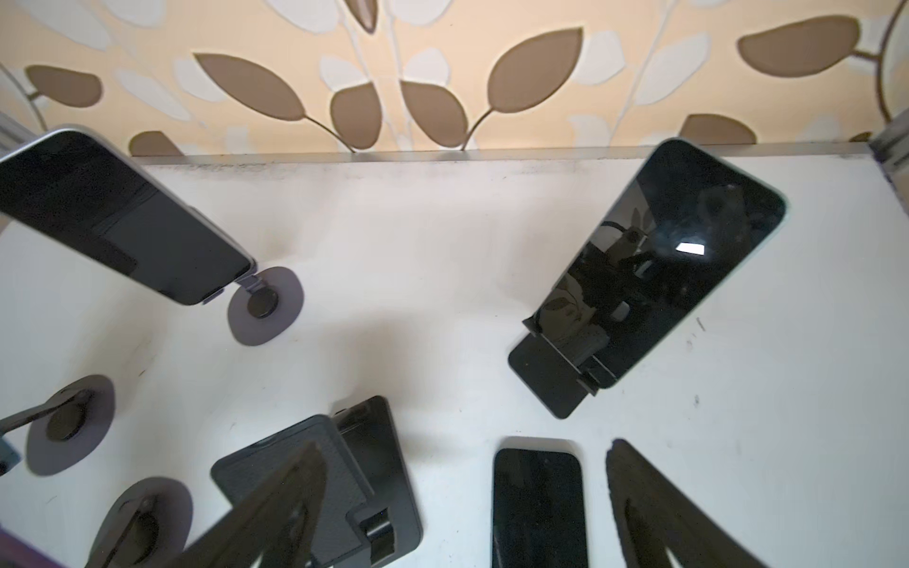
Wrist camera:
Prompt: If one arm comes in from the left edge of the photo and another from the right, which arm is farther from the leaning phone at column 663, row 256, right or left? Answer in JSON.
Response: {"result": "left"}

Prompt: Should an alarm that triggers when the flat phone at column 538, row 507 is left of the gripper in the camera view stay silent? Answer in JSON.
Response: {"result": "yes"}

